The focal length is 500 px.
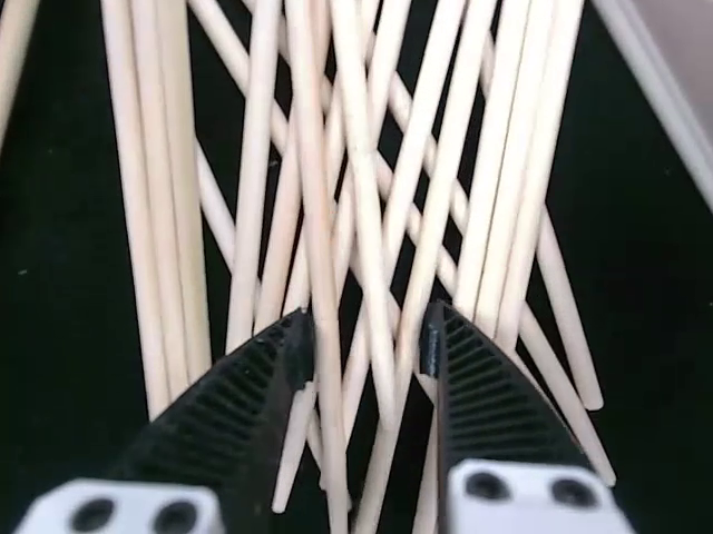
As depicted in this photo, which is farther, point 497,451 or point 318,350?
point 318,350

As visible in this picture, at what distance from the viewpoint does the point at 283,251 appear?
0.127 m

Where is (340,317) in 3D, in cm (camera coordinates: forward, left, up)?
(13.5, 0.3, -1.6)

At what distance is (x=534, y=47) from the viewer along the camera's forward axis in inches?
4.61

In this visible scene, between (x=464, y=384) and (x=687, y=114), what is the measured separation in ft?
0.286

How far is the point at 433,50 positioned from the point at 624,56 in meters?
0.046

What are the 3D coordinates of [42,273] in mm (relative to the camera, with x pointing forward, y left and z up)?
(130, 78, -4)

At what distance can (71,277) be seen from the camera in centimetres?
13.0

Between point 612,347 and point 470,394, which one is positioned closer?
point 470,394

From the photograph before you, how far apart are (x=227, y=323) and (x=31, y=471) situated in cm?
7.0

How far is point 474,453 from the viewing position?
0.086 m

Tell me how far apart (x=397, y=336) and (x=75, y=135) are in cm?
9.5

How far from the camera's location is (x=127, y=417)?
0.138 metres

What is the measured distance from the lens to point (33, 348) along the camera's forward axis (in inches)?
5.28

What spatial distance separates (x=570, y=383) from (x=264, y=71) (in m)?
0.113

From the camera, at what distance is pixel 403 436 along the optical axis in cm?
14.2

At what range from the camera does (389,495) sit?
0.476ft

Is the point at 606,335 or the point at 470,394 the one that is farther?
the point at 606,335

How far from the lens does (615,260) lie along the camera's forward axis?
13.3cm

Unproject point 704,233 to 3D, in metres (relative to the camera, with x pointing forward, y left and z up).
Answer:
(0.131, -0.092, 0.007)
